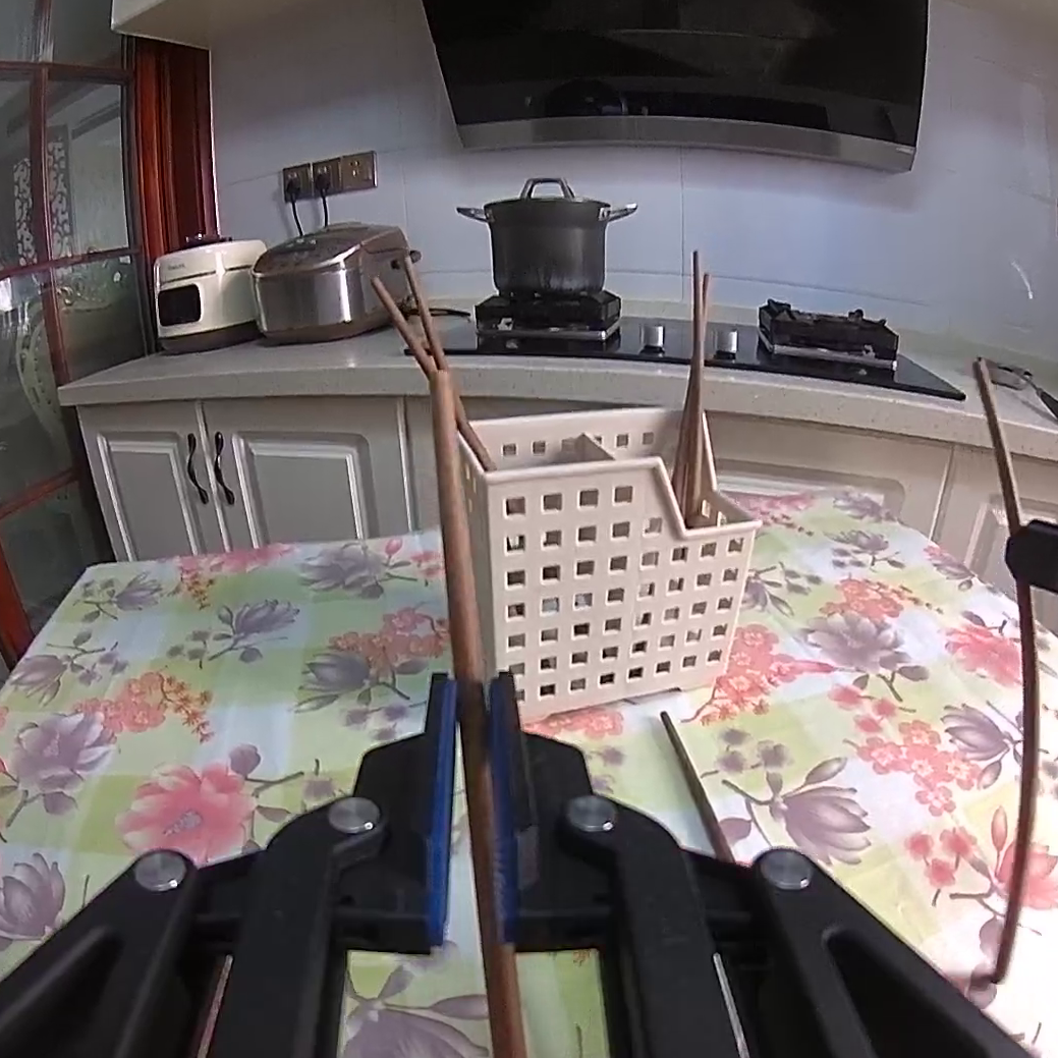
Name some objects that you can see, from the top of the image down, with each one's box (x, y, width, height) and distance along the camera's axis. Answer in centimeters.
1. black cooking pot: [458, 178, 178, 117]; 89.1 cm
2. silver rice cooker: [253, 223, 158, 120]; 103.5 cm
3. white rice cooker: [154, 237, 113, 114]; 112.2 cm
4. black gas stove: [439, 293, 526, 108]; 80.8 cm
5. white plastic basket: [460, 408, 299, 309]; 30.0 cm

